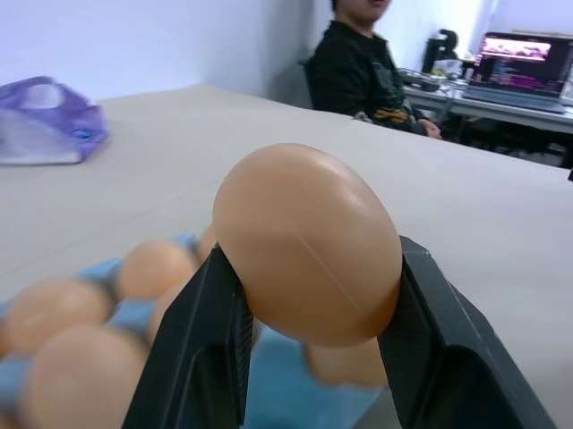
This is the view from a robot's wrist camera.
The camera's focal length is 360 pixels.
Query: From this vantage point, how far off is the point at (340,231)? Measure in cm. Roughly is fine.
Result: 7
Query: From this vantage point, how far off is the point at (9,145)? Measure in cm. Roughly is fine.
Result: 39
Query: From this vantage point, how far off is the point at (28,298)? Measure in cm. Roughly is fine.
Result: 15
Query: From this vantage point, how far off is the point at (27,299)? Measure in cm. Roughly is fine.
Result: 15
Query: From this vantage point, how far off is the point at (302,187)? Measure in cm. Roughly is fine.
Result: 7
